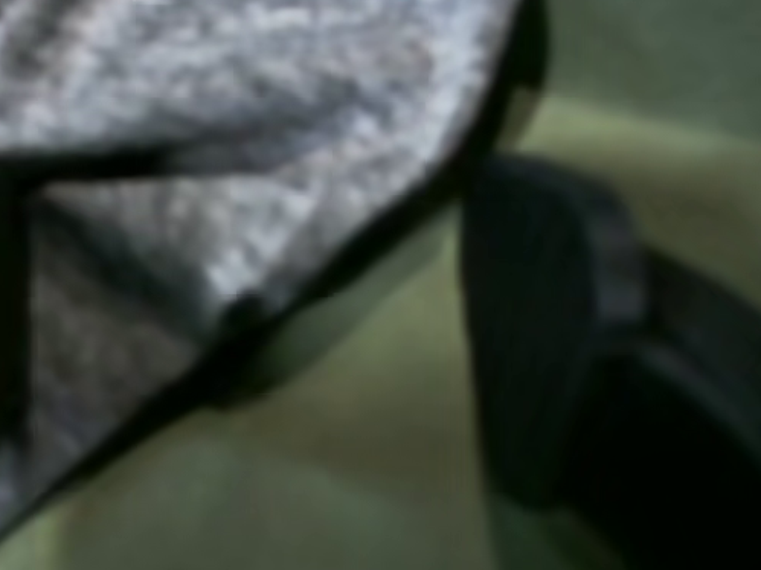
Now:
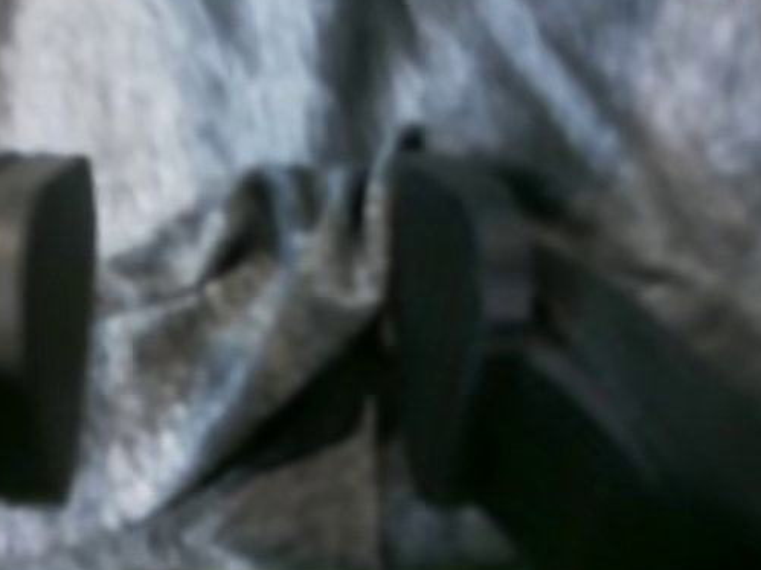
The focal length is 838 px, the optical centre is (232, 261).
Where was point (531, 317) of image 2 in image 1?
on the gripper
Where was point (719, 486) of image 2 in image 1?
on the gripper
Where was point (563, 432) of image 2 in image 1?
on the gripper
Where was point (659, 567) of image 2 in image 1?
on the gripper
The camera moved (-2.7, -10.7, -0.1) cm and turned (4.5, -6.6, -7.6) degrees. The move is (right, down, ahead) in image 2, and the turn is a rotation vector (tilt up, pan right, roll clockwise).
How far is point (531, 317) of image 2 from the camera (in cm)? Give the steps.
Same point in image 1: it moves with the camera, so can't triangulate
Depth by eye ≈ 8.1 cm
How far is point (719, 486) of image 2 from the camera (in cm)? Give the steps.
Same point in image 1: it moves with the camera, so can't triangulate
Depth by eye ≈ 5.8 cm
